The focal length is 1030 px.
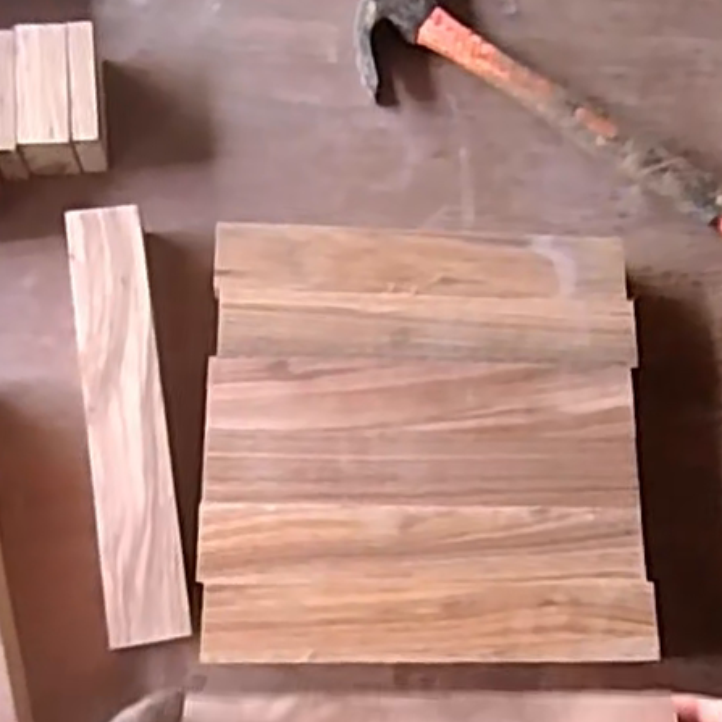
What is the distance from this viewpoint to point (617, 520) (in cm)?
58.5

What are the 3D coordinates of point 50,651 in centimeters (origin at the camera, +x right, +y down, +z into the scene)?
(-17.1, 16.0, 57.2)

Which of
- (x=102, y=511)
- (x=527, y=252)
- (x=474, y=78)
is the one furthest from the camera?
(x=474, y=78)

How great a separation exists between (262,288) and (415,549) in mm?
176

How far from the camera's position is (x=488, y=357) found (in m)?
0.607

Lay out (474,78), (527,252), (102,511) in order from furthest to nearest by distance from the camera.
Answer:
(474,78) → (527,252) → (102,511)

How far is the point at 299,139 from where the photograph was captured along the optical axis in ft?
2.212

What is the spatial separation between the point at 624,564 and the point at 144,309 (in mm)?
311

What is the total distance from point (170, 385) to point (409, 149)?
8.97 inches

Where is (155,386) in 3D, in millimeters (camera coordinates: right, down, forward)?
(-117, 15, 588)

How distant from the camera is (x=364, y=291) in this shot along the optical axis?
2.004ft

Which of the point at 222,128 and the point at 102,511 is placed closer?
the point at 102,511

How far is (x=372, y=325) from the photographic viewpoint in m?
0.607

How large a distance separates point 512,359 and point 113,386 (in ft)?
0.760

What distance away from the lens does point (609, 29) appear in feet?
2.340

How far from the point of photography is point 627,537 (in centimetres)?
58.4

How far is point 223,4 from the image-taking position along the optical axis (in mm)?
694

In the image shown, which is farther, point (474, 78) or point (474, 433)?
point (474, 78)

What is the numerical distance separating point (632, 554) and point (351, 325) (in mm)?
208

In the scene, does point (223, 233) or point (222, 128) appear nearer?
point (223, 233)

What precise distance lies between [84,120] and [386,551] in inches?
12.31

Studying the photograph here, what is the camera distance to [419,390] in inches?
23.62

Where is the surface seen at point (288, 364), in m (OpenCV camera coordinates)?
(-0.042, 0.002, 0.598)
